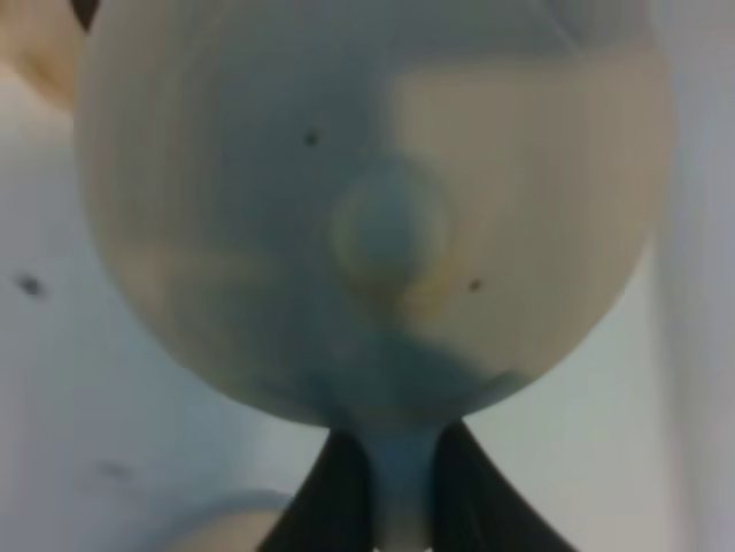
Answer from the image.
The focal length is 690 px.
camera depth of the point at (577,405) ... 413 mm
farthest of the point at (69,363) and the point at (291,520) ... the point at (69,363)
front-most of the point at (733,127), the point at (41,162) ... the point at (41,162)
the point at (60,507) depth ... 238 mm
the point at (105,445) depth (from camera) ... 244 mm
